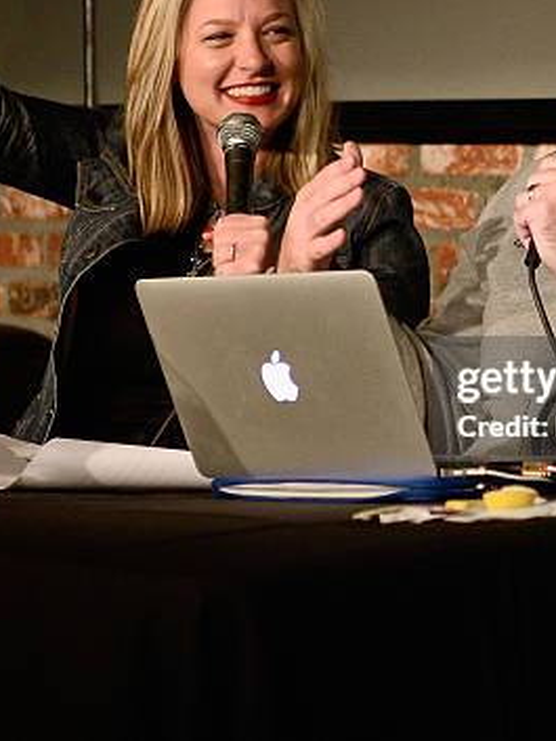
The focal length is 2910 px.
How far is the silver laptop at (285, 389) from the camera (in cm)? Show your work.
Endpoints: (162, 372), (419, 372)
Actual size ≈ 25.6 cm
Size in pixels = 419 - 162 = 257 px
Distance from the camera = focal length × actual size / size in pixels = 2910 × 25.6 / 257 = 289.9 cm
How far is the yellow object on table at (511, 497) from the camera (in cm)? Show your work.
Endpoints: (481, 499), (539, 495)
Actual size ≈ 5.5 cm
Size in pixels = √((539 - 481)² + (499 - 495)²) = 58 px
Distance from the camera = focal length × actual size / size in pixels = 2910 × 5.5 / 58 = 275.9 cm
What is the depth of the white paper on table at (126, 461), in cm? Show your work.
Endpoints: (16, 480), (211, 482)
Actual size ≈ 20.7 cm
Size in pixels = √((211 - 16)² + (482 - 480)²) = 195 px
Distance from the camera = focal length × actual size / size in pixels = 2910 × 20.7 / 195 = 308.9 cm
